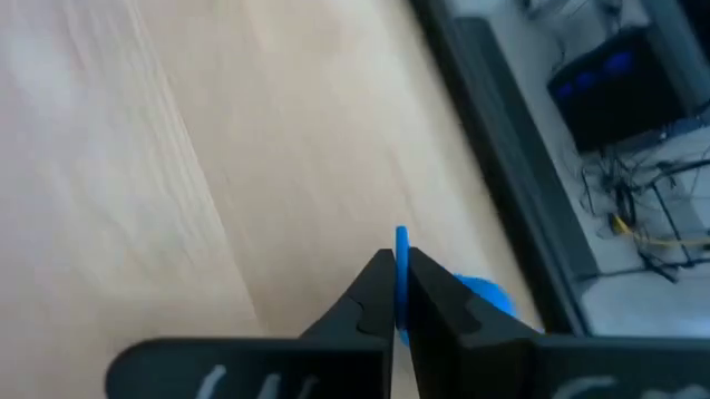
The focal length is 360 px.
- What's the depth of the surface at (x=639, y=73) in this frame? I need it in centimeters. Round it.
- Roughly 171 cm from the viewpoint.
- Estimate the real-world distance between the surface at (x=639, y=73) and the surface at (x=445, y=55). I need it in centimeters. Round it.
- Approximately 204 cm.
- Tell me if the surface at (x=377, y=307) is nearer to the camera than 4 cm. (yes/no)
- No.
